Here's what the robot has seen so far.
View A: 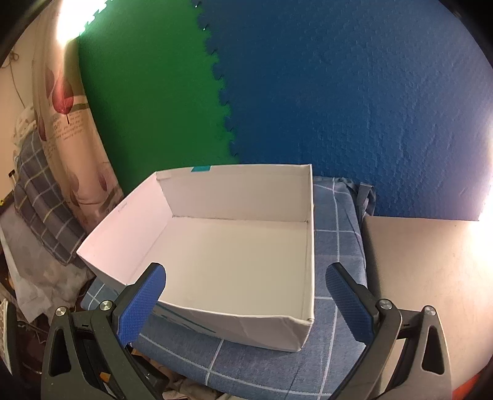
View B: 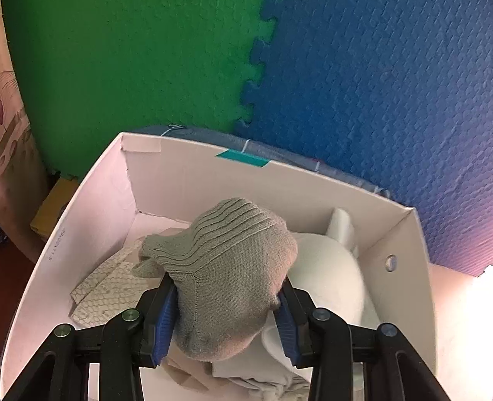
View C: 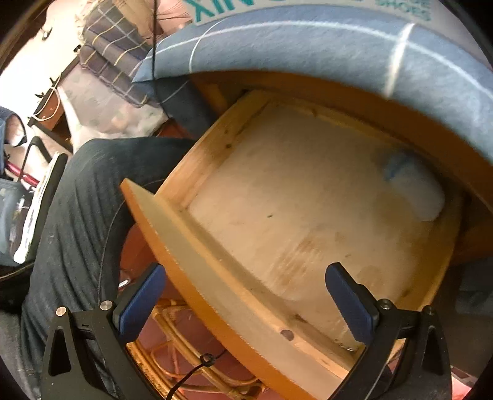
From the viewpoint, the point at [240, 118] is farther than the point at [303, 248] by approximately 7.6 cm.
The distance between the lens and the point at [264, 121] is 28.9 cm.
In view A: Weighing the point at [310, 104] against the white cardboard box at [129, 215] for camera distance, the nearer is the white cardboard box at [129, 215].
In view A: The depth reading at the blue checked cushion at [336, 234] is 29.8 cm.
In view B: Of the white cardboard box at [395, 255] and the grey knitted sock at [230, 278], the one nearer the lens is the grey knitted sock.
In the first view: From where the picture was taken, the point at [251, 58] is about 32.9 cm away.
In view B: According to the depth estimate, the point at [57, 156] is 49.3 cm from the camera.
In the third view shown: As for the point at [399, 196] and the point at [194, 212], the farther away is the point at [194, 212].
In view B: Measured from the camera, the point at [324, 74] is 29.8 cm away.
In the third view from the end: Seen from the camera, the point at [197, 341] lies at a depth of 18.9 cm.
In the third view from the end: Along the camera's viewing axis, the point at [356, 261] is 24.6 cm out.
